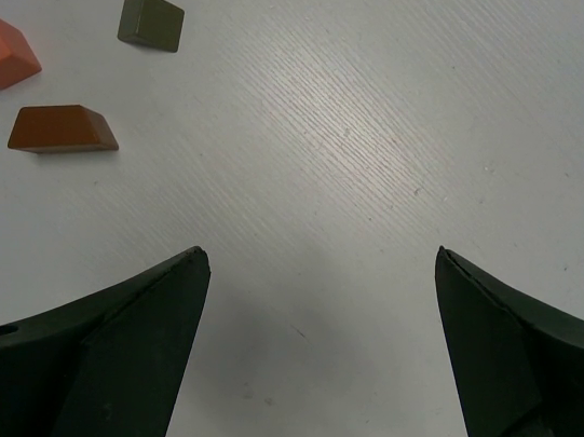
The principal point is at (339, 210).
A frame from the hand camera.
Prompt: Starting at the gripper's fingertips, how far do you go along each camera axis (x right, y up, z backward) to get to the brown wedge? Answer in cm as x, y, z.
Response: (-16.0, 6.5, -10.1)

